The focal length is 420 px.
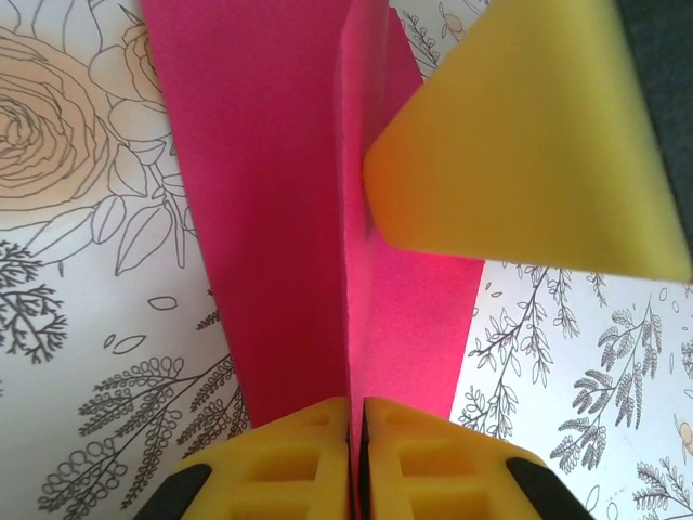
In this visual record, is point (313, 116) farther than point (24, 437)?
Yes

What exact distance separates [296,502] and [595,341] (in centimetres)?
15.0

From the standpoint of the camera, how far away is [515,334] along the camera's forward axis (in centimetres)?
14.2

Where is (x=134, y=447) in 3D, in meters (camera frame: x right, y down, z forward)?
(-0.041, 0.035, 0.079)

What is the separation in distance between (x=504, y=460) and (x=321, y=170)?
83 millimetres

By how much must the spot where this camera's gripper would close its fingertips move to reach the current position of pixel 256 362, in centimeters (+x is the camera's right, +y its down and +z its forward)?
(-2.3, -1.2, 0.0)

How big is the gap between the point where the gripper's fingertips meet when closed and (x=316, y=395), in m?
0.011

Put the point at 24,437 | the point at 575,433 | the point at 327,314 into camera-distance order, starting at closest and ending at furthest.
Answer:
the point at 24,437 < the point at 327,314 < the point at 575,433

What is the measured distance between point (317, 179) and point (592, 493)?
13.8 cm

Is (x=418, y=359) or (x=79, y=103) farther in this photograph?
(x=418, y=359)

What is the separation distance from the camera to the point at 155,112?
98mm

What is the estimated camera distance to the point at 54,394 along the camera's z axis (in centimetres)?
7.5

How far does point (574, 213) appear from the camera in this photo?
0.043 metres

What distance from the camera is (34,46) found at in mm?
89

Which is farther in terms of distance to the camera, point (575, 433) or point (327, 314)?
point (575, 433)

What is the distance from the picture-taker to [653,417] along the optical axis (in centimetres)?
17.2

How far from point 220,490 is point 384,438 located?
0.027 meters

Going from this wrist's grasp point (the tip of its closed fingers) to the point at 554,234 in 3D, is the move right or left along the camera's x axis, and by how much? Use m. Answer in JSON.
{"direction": "right", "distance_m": 0.021}

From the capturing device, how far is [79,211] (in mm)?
85

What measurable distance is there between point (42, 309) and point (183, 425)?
34mm

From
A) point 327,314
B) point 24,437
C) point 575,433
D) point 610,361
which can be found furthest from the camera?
point 610,361

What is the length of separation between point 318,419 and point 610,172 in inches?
2.47

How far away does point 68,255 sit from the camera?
8.2cm

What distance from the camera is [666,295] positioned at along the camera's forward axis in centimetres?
20.8

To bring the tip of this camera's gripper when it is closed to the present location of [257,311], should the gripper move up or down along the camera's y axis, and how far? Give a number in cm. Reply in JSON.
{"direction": "up", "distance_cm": 2.3}

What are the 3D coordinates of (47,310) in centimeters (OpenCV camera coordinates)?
(-5.6, 0.9, 7.7)

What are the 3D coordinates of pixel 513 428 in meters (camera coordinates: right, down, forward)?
(0.051, 0.052, 0.130)
